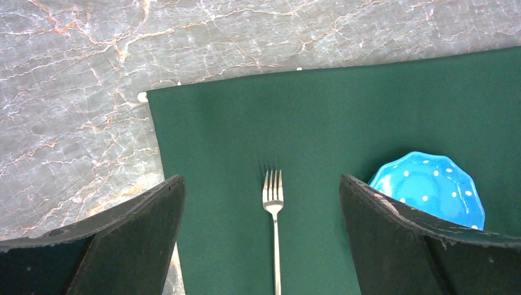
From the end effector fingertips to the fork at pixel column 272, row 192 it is 19.5 centimeters.
